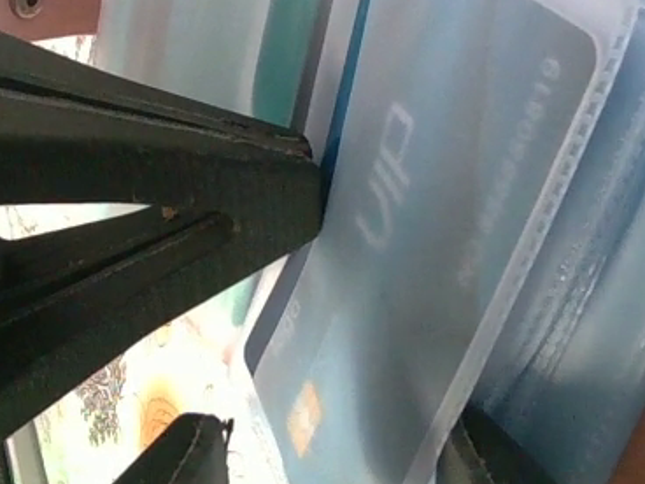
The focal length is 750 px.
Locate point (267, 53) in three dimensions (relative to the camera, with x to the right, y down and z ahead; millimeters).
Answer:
(-10, -33, 130)

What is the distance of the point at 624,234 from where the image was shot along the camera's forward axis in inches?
3.03

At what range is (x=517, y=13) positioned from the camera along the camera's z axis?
82mm

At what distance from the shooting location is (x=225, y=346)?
17.1 centimetres

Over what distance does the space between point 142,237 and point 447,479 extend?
2.46 inches

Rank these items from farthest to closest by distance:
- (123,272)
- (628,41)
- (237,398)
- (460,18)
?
(237,398) → (123,272) → (460,18) → (628,41)

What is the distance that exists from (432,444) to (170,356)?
11.3 centimetres

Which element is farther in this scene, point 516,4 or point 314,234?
point 314,234

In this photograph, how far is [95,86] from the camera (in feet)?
0.361

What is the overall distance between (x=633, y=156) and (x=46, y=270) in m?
0.091

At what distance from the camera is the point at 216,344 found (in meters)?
0.174

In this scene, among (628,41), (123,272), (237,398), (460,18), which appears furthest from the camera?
(237,398)

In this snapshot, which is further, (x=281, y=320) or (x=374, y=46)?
(x=281, y=320)

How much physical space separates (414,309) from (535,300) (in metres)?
0.019

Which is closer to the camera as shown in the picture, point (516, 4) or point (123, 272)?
point (516, 4)

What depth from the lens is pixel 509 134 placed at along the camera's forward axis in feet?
0.273

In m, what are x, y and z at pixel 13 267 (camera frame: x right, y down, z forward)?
(-0.051, 0.004, 0.126)

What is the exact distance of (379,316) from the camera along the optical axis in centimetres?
10.8

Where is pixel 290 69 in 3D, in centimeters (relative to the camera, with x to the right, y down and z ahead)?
(-0.6, -3.0, 12.7)

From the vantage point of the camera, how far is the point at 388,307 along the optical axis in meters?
0.105

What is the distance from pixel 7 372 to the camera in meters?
0.113

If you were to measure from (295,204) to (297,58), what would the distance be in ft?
0.085

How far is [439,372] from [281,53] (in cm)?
6.2
